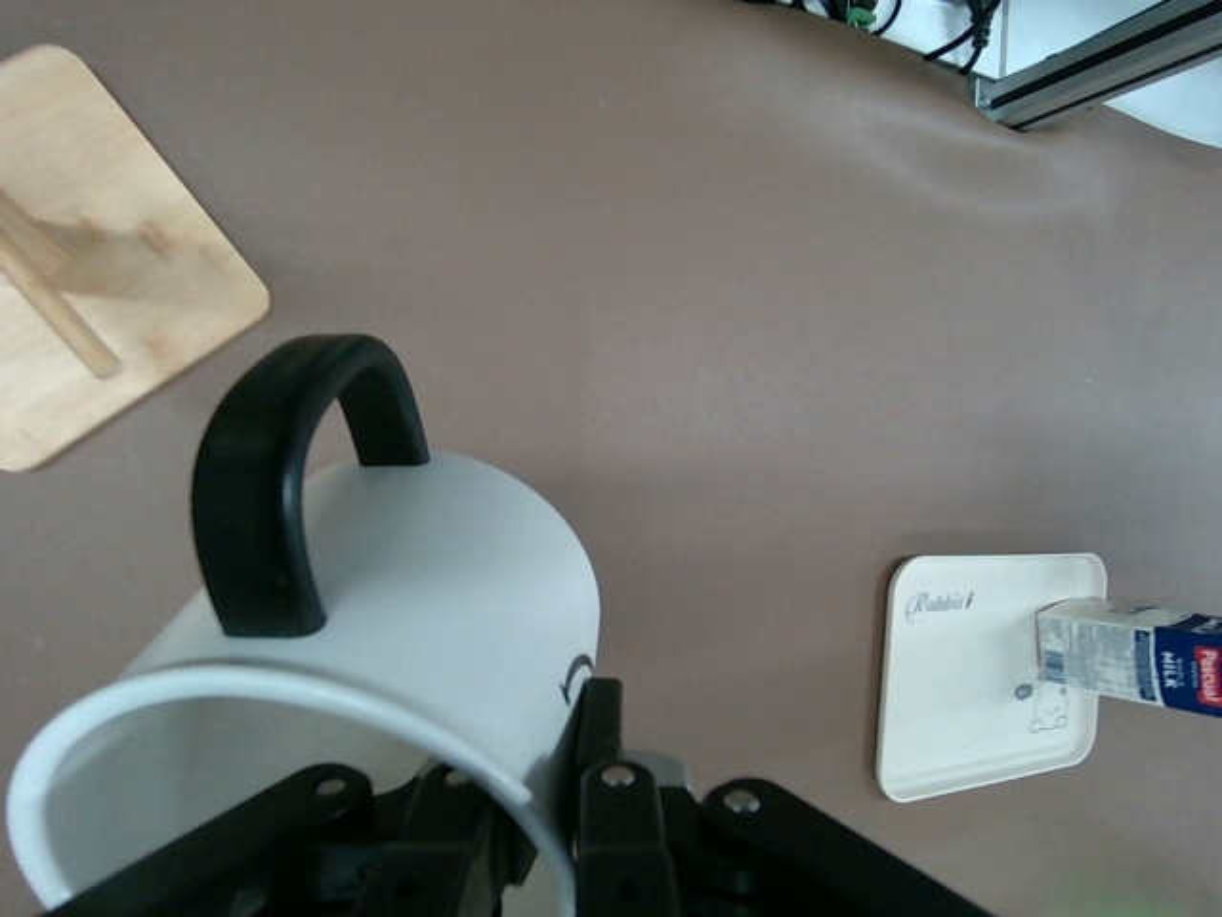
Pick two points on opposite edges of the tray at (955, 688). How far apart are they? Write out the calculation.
Physical size ≈ 22.2 cm
Opposite edges: (990, 556), (990, 782)
Size in the image = 782 − 556 = 226 px
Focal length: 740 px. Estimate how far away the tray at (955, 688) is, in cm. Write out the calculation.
Depth = focal length × physical size / size in the image = 740 × 22.2 / 226 = 72.7 cm
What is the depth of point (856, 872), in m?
0.09
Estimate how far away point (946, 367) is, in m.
0.67
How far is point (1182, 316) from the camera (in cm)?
82.7
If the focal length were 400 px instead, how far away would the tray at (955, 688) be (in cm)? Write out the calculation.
Depth = focal length × physical size / size in the image = 400 × 22.2 / 226 = 39.3 cm
